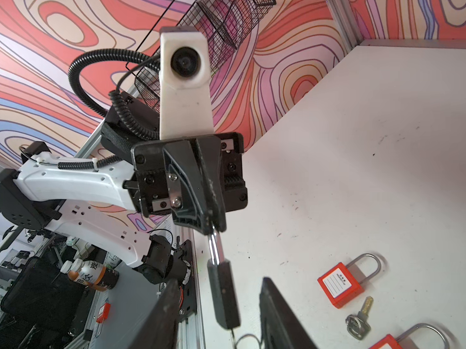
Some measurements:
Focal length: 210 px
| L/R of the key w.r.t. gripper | Right. |
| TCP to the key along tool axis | 9.8 cm. |
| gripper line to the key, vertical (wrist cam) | Down 21.1 cm. |
